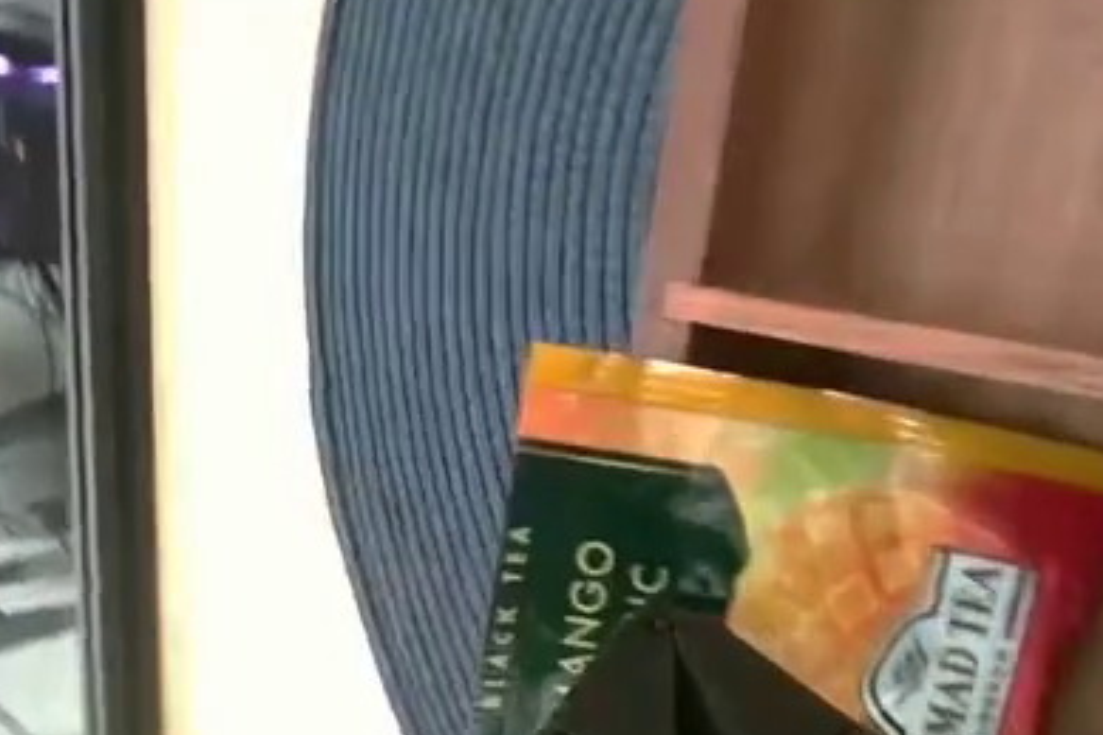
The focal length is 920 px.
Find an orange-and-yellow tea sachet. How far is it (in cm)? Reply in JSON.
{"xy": [894, 537], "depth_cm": 11.5}
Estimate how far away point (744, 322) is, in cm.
11.6
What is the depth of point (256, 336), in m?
0.253
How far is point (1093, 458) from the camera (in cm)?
11.5
